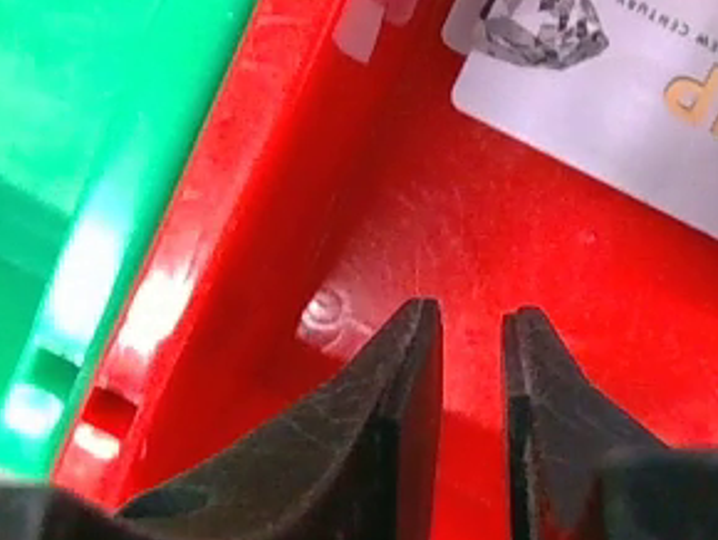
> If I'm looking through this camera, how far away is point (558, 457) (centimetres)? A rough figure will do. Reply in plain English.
9 centimeters from the camera.
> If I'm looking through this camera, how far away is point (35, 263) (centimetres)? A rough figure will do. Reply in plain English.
23 centimeters from the camera.
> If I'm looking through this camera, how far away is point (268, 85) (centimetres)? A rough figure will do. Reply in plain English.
13 centimeters from the camera.
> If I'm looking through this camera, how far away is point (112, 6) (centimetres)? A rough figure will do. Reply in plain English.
21 centimeters from the camera.
